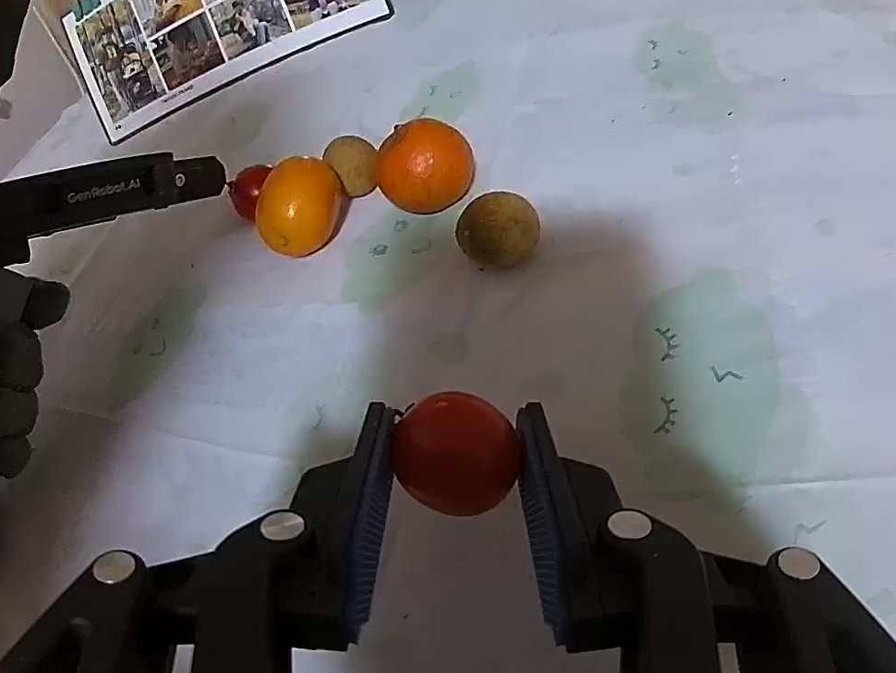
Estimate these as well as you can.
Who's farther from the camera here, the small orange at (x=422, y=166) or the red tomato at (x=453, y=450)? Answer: the small orange
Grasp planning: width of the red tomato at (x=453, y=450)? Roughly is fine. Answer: Probably around 1in.
